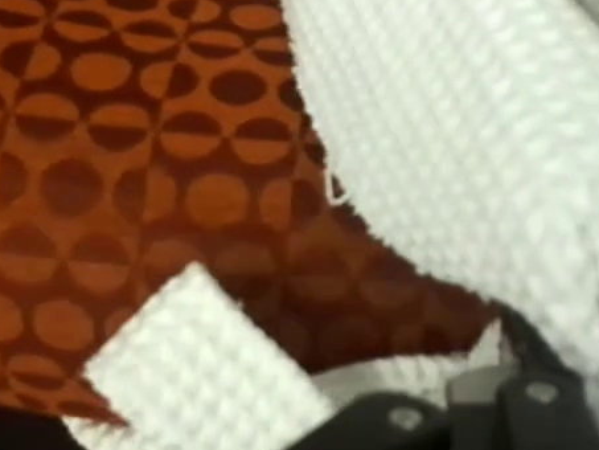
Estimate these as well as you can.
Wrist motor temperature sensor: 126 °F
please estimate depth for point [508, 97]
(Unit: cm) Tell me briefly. About 15 centimeters from the camera.
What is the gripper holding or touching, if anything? It appears to be touching white textured cloth, though it's hard to tell whether it has a firm hold.
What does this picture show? A close-up of white, textured cloth by a black and grey gripper, over an orange and dark brown surface patterned with circles.
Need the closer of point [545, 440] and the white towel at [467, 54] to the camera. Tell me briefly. The nearer one is point [545, 440].
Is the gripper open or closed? Hard to tell from this view
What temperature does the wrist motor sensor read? The wrist motor sensor reads 126 °F.
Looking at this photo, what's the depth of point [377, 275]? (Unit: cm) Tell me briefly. 17 centimeters, roughly.
